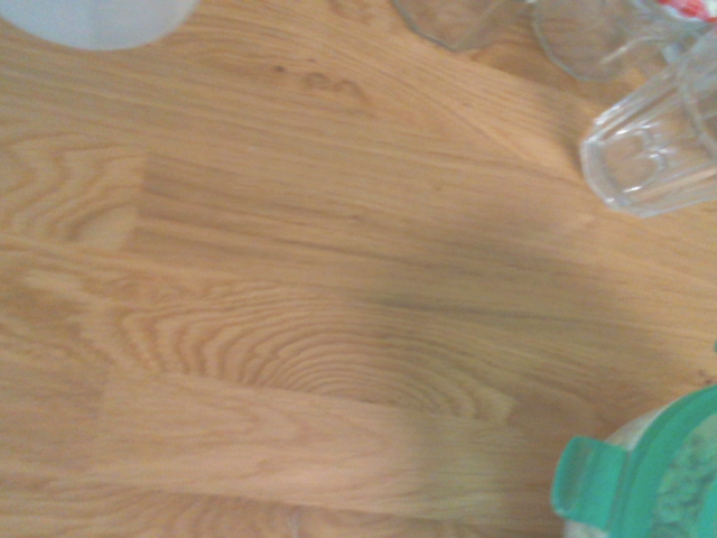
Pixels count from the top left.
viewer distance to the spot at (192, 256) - 29.6 cm.
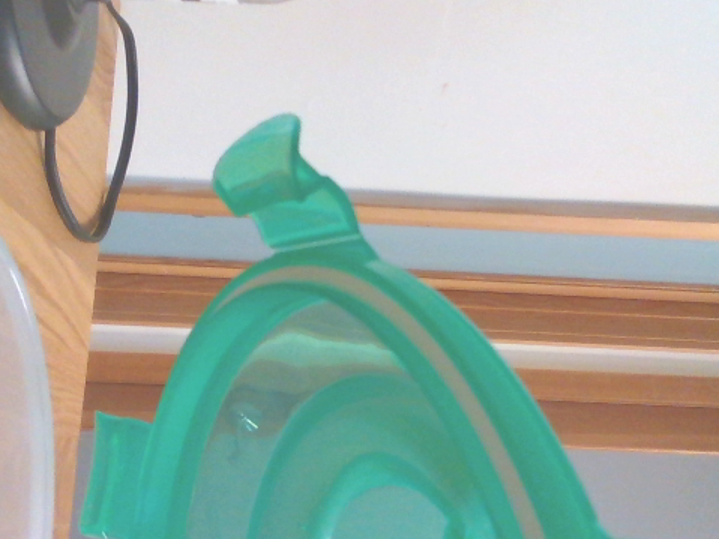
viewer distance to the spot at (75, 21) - 45.4 cm.
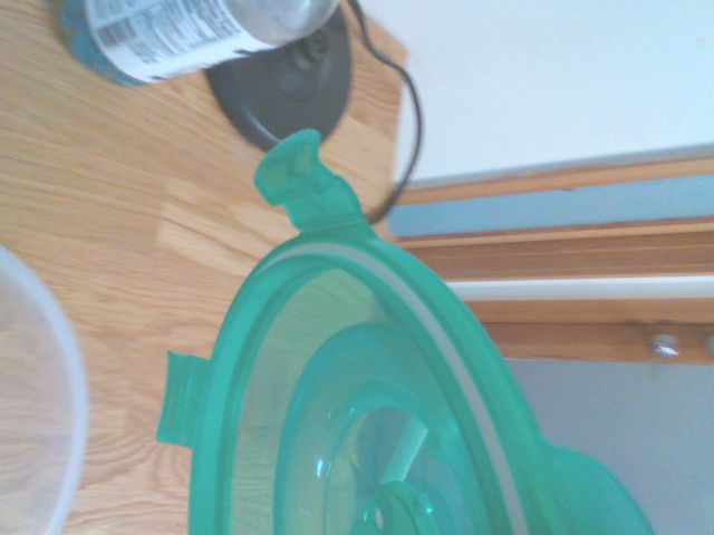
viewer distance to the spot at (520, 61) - 64.8 cm.
